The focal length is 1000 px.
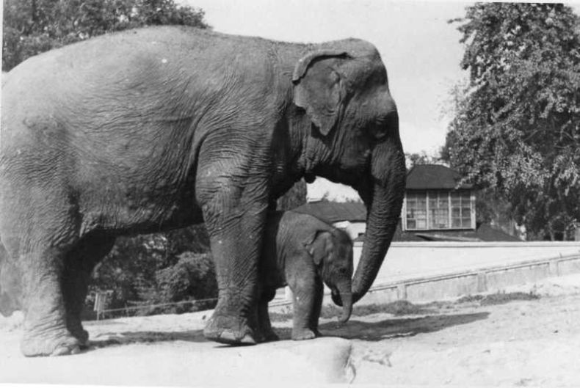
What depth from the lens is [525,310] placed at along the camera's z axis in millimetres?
14258

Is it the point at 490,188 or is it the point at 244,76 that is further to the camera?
the point at 490,188

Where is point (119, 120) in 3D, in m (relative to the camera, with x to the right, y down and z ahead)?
(-2.00, -0.86, 11.77)

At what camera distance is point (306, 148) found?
1204 centimetres

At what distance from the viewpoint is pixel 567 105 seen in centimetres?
2386

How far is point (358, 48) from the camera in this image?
1217 cm

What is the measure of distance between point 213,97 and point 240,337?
2797mm

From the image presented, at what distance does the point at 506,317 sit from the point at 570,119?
1199cm

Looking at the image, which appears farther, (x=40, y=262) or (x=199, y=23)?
(x=199, y=23)

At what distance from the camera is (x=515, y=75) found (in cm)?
2372

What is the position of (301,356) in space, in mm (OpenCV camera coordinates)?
(122, 1735, 10742)

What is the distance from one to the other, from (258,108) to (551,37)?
14.0 meters

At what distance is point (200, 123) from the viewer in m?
11.8

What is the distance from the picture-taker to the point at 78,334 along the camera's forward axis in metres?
12.6

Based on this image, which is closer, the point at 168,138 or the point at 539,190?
the point at 168,138

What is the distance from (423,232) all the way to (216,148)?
1144 inches

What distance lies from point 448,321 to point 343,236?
2.83 meters

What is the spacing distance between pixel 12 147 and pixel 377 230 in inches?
176

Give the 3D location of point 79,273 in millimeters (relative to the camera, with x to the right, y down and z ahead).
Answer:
(-2696, 1016, 12875)

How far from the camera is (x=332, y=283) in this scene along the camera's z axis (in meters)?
11.9

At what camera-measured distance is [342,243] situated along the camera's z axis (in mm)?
11859
